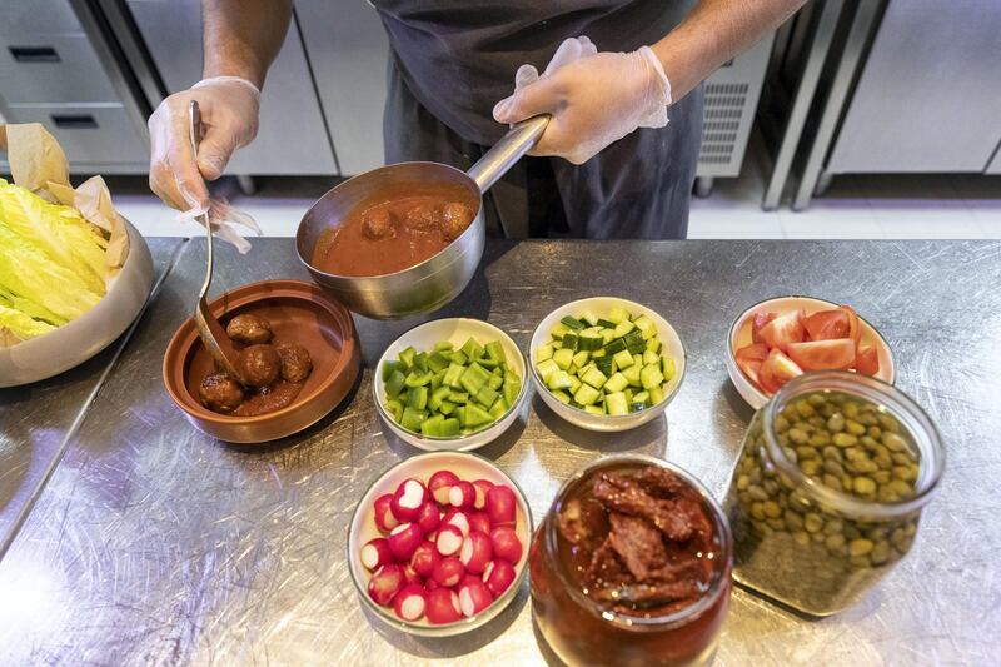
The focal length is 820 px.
The real-world width of the glass jar near x=830, y=488 is close to 0.115 m.
The distance separating the metal spoon near x=203, y=310 and the stainless steel saucepan near x=431, y=270 is roughly 0.193 m.
Side to side, the width of the white ceramic bowl near x=424, y=473 is about 0.128 m.
Measured across, the terracotta bowl near x=290, y=325 comes to 0.162 m.
The camera is separated from the white ceramic bowl near x=424, y=473 by 0.606 m.
